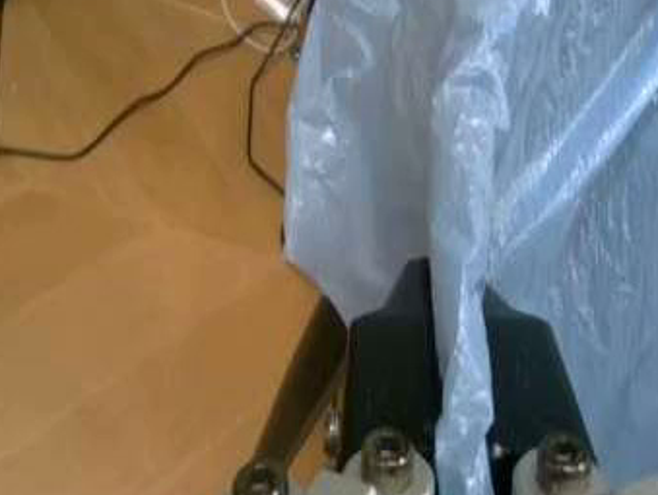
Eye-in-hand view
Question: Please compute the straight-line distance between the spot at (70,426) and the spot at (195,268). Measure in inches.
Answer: It comes to 9.9 inches.

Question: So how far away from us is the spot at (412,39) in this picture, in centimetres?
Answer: Maybe 12.7 centimetres.

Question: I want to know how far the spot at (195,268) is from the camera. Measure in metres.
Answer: Around 1.009 metres.

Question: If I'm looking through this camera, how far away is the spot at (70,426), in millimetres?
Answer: About 861 millimetres.

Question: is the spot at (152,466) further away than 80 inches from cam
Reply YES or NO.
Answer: NO

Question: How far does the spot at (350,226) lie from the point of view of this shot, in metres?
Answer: It's 0.143 metres away.

